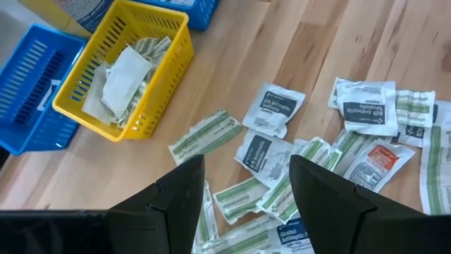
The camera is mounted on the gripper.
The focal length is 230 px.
### Depth reading at the green-striped strip seen at column 242, row 188 in centimetres?
approx. 23.2 cm

### gripper aperture needed for the white square packet seen at column 277, row 101 in centimetres?
approx. 4.5 cm

### Can the hand, opened 8 cm, get around the green-and-white strip seen at column 220, row 127?
yep

### what is distance of the yellow bin to the camera
Measure in centimetres.
approx. 29.4 cm

### How far away from the viewer does the green-and-white strip seen at column 220, row 127 sit in centimetres?
approx. 25.5 cm

### What's the depth of the white square packet seen at column 277, row 101 in this frame in centimetres?
approx. 24.6 cm

### Whats the length of the green-and-white strip seen at column 220, row 127
Measure in centimetres.
approx. 8.3 cm

